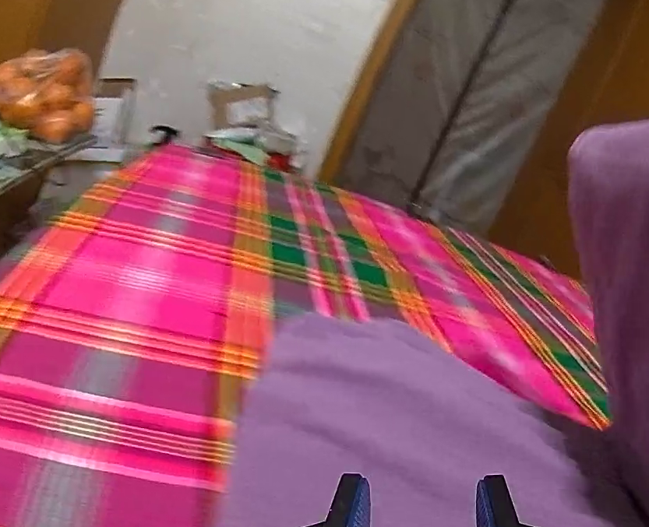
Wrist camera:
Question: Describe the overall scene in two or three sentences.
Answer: A slightly blurry, tilted view shows a wide surface covered in bright plaid fabric with pink, orange, green and grey stripes. Plain purple fabric lies in the foreground and rises on the right, with two dark gripper tips at the bottom edge. In the background are a pale wall, a bag of round orange items on the left and a small pile of assorted things near the wall.

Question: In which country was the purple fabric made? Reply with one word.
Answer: Unknown

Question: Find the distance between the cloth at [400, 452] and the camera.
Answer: approximately 0.17 metres

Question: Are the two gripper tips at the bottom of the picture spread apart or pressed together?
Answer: Spread apart

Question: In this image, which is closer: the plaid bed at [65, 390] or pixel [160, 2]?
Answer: the plaid bed at [65, 390]

